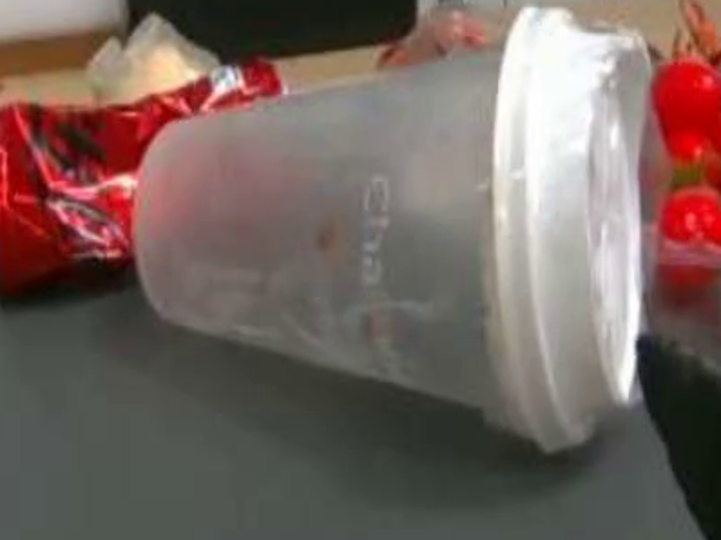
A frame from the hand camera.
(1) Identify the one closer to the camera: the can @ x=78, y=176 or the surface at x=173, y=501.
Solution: surface at x=173, y=501
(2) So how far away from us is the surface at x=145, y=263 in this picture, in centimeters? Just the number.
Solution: 28
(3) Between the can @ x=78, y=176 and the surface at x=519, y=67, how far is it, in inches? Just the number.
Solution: 7
